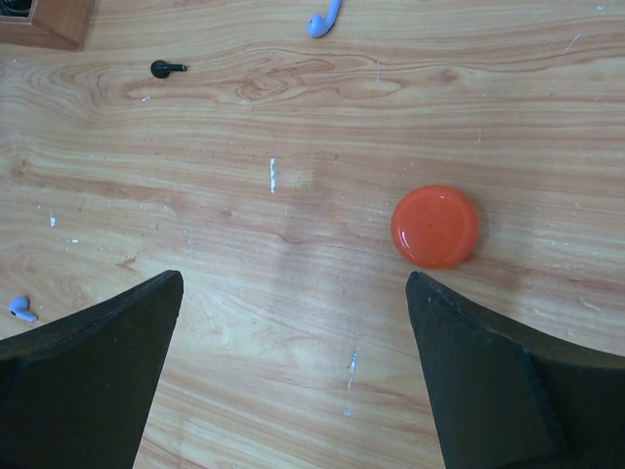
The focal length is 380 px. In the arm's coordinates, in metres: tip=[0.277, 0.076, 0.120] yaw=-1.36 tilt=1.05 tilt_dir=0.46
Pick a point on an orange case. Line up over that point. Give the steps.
Orange case: at (436, 227)
Where the gripper would land: (364, 281)
Gap right in the image ≈ 0.047 m
Gap up in the image ≈ 0.031 m
Image right, in the arm's axes = (cos(yaw), sin(yaw)) = (cos(-1.36), sin(-1.36)) = (0.209, -0.978)
Image up, in the arm's axes = (-sin(yaw), cos(yaw)) = (0.978, 0.209)
Move = gap right × image right + gap up × image up = 0.047 × (0.209, -0.978) + 0.031 × (0.978, 0.209) = (0.040, -0.039) m
Goal = tip + move = (0.277, 0.076) + (0.040, -0.039) = (0.317, 0.037) m
Length of the move = √(0.040² + (-0.039)²) = 0.056 m
Lined up already (within 0.02 m)? 0.056 ≥ 0.02, so no
